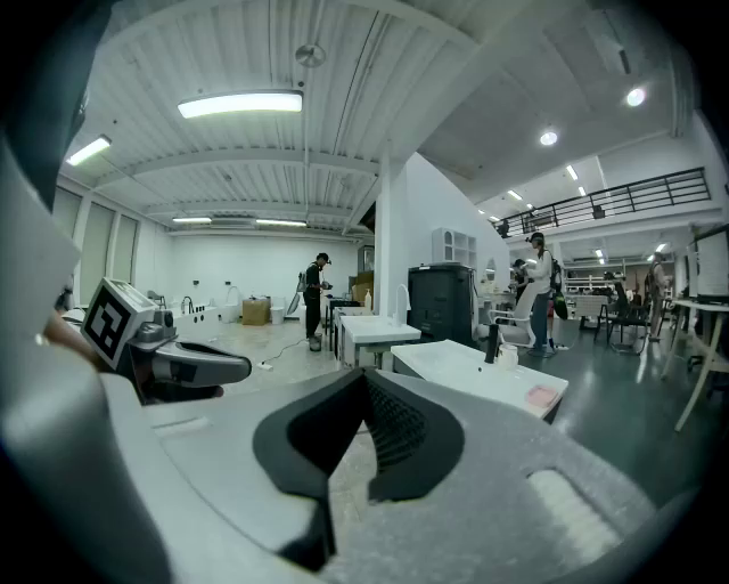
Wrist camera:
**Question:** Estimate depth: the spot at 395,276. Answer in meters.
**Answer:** 1.736 meters

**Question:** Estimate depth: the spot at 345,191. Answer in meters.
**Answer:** 2.864 meters

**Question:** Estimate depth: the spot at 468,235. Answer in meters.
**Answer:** 2.927 meters

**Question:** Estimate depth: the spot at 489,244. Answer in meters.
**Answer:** 3.380 meters

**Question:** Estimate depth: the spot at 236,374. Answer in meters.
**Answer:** 0.149 meters

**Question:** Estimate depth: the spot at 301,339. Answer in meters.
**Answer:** 3.140 meters

